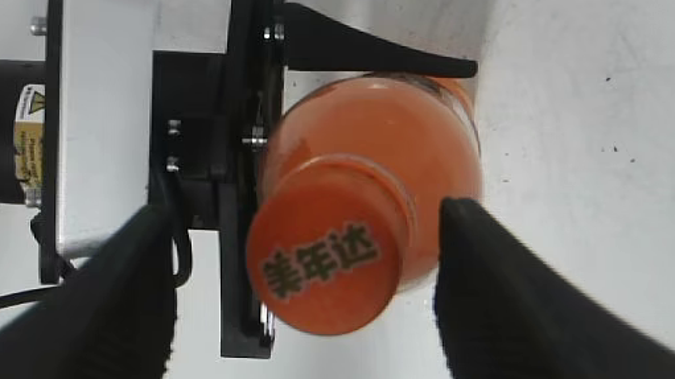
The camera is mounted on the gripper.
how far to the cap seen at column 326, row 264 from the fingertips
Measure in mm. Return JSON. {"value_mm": 11}
